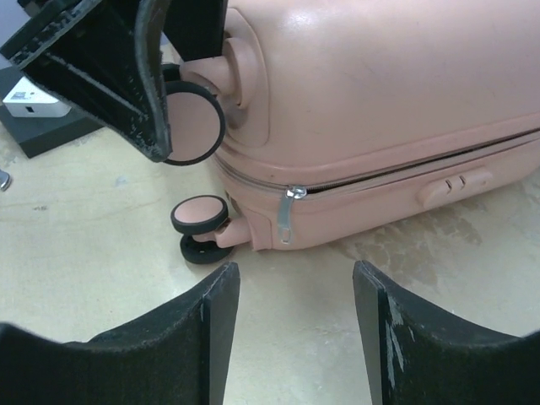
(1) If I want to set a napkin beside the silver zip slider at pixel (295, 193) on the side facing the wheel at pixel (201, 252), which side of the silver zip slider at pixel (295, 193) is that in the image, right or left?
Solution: left
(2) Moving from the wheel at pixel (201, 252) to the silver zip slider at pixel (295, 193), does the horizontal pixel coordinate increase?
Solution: yes
